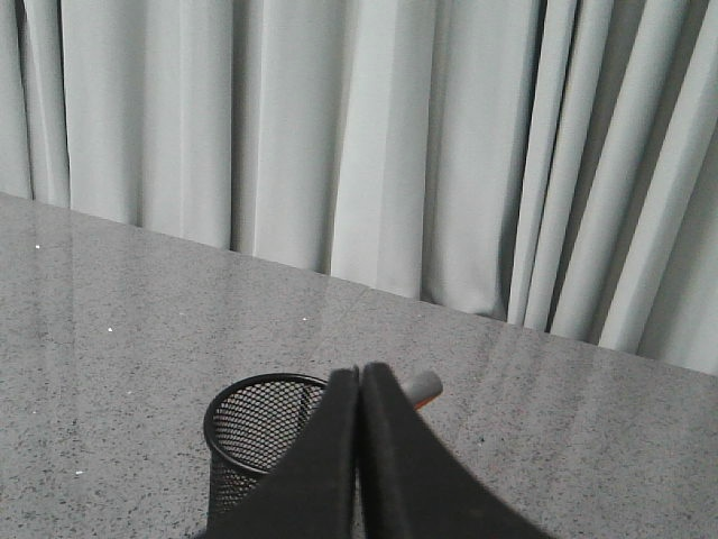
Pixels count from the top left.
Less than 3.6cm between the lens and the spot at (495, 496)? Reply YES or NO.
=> NO
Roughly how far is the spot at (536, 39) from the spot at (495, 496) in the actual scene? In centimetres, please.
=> 66.2cm
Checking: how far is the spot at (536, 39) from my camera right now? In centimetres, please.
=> 63.9cm
